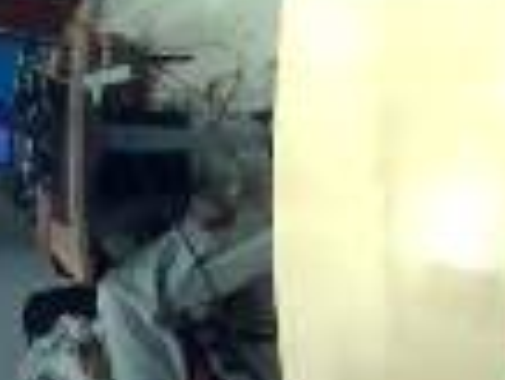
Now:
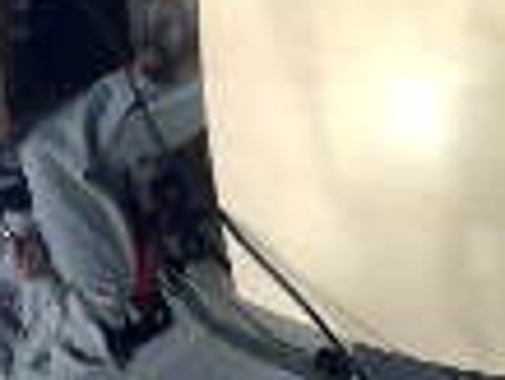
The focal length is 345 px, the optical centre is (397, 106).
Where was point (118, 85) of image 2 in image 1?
[184, 241]
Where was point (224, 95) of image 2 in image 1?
[296, 371]
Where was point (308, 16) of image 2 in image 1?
[350, 357]
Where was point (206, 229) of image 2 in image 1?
[247, 352]
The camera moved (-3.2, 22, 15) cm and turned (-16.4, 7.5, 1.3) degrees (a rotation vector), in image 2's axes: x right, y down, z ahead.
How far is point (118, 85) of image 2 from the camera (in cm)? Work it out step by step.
In image 1: (184, 241)
Lens distortion: too large to triangulate
Estimated depth ≈ 75.9 cm
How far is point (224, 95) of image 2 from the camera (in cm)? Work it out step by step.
In image 1: (296, 371)
Lens distortion: too large to triangulate
Estimated depth ≈ 24.6 cm
